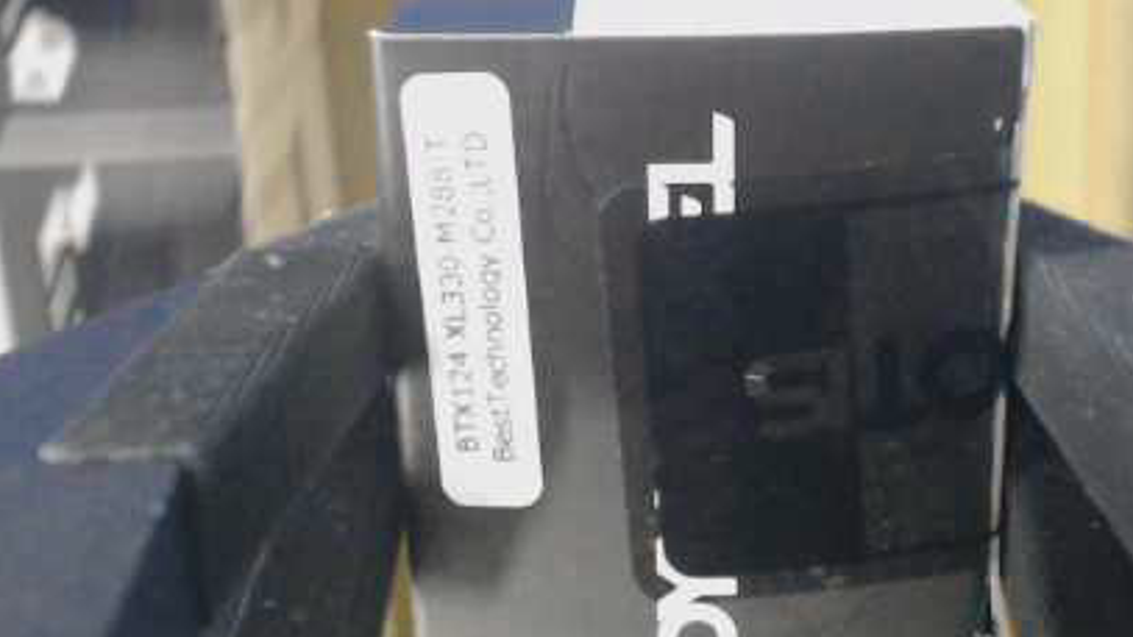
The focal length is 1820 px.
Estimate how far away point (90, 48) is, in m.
0.24
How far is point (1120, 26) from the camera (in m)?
0.22
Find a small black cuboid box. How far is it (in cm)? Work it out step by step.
Position in the image: (702, 146)
Edges: (399, 321), (1006, 308)
Size in the image = √((1006 - 399)² + (321 - 308)²) = 607 px
Real size ≈ 4.4 cm
Depth = focal length × real size / size in the image = 1820 × 4.4 / 607 = 13.2 cm
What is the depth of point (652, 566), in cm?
14.1
